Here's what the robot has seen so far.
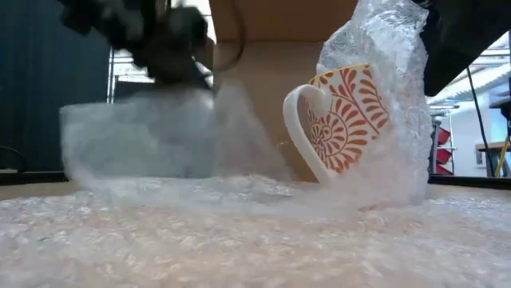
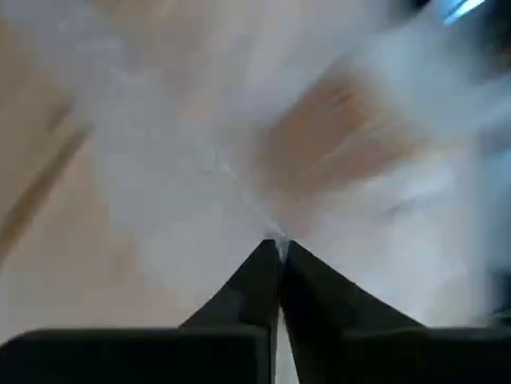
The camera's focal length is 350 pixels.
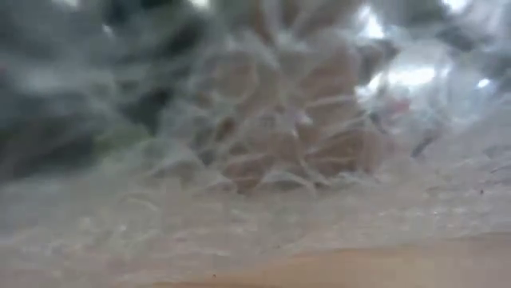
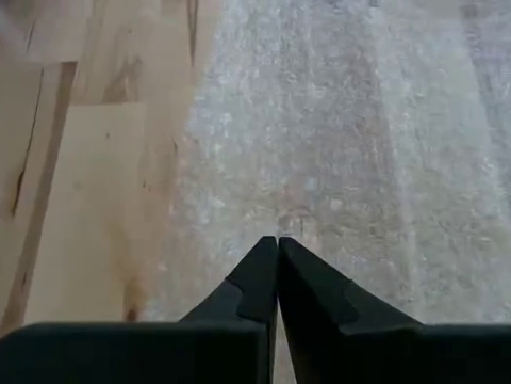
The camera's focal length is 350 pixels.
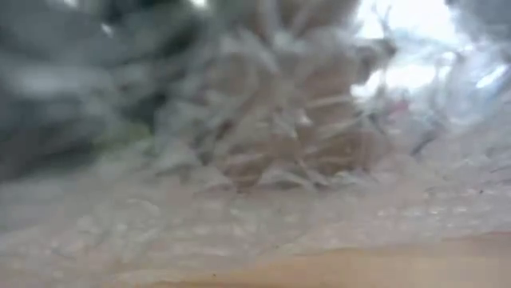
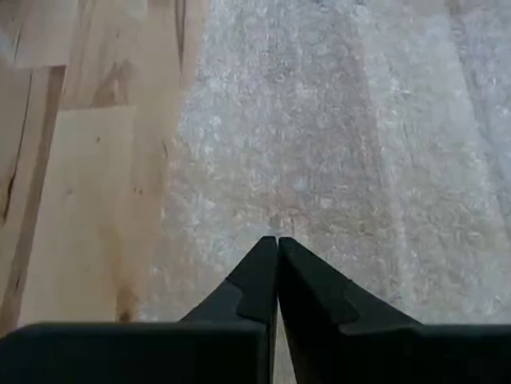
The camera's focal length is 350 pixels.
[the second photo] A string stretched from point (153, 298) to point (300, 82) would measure 244 mm.
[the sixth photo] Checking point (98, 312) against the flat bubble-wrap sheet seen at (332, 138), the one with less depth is point (98, 312).
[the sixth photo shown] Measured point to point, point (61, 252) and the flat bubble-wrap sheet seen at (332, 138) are 135 mm apart.
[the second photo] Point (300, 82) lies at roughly 337 mm from the camera.
